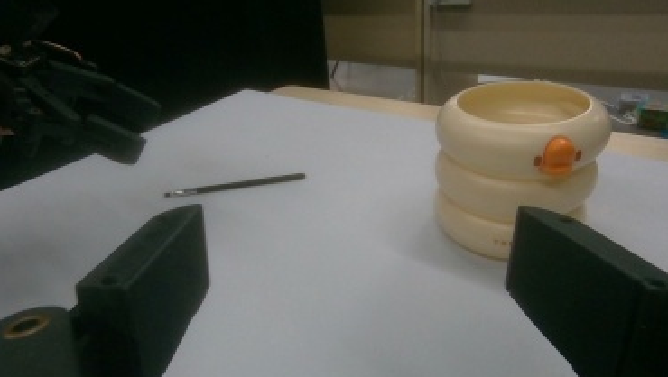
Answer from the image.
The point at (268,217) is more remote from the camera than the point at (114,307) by 12 inches.
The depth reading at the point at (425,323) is 9 inches.
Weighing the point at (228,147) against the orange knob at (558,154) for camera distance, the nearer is the orange knob at (558,154).
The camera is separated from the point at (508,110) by 12 inches.
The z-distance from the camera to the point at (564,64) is 44 inches.
